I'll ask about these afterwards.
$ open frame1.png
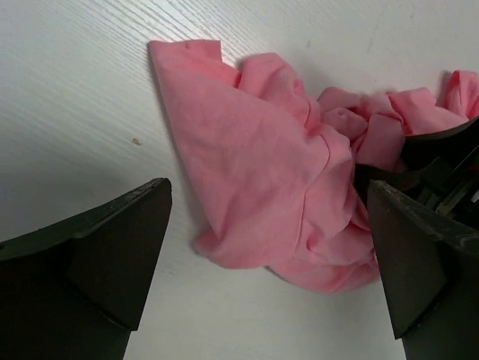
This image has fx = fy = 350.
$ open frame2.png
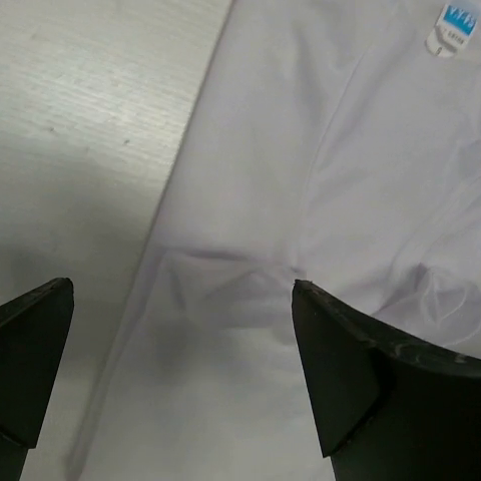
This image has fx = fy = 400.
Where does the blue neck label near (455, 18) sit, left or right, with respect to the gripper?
right
